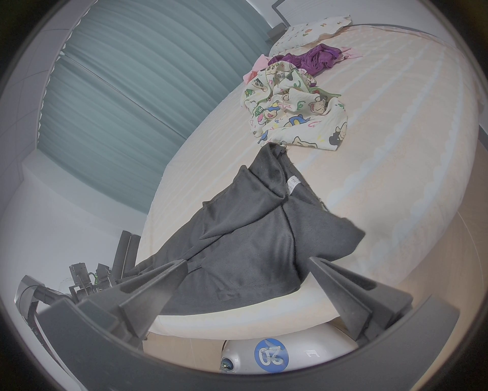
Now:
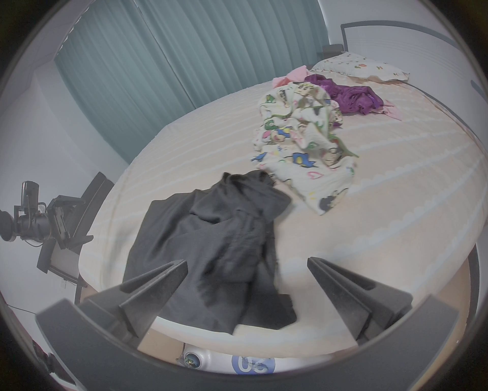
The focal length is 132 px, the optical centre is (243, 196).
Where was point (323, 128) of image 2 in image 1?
[302, 86]
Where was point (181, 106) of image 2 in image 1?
[173, 142]
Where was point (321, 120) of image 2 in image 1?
[297, 81]
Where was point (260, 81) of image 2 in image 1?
[231, 90]
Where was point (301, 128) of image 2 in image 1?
[285, 98]
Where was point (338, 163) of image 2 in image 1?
[328, 108]
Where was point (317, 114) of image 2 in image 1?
[292, 78]
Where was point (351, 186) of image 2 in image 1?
[348, 120]
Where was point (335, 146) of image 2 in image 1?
[318, 95]
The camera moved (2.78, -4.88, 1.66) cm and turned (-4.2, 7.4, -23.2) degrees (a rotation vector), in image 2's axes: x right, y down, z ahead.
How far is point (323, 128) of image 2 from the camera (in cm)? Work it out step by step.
Match in image 1: (302, 86)
Lens distortion: too large to triangulate
Depth ≈ 14.8 cm
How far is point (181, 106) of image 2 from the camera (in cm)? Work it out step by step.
Match in image 1: (173, 142)
Lens distortion: too large to triangulate
Depth ≈ 131.0 cm
